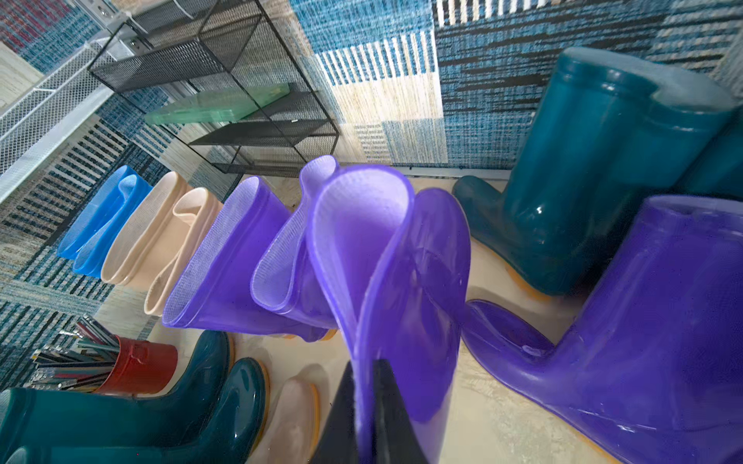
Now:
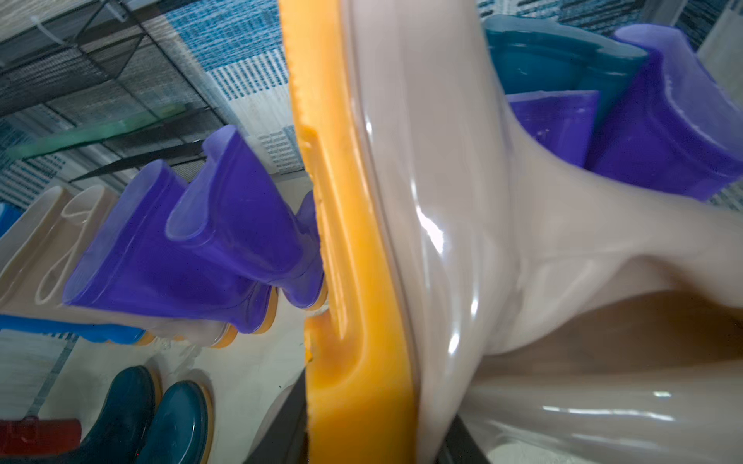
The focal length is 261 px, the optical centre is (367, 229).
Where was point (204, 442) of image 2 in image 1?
[260, 425]
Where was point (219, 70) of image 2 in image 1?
[329, 53]
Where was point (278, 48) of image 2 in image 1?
[397, 36]
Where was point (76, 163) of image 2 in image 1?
[195, 122]
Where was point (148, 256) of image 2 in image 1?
[235, 281]
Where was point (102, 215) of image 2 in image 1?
[203, 225]
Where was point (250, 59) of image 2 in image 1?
[363, 46]
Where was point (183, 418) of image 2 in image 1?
[247, 399]
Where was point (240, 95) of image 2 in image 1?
[345, 82]
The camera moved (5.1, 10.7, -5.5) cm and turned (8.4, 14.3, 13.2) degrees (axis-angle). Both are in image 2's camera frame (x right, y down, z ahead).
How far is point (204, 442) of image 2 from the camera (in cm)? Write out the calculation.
Same point in image 1: (260, 425)
Lens distortion: small, but non-square pixels can throw off triangulation
Depth: about 38.9 cm
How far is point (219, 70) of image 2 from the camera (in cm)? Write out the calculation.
Same point in image 1: (329, 53)
Lens distortion: small, but non-square pixels can throw off triangulation
Depth: about 51.3 cm
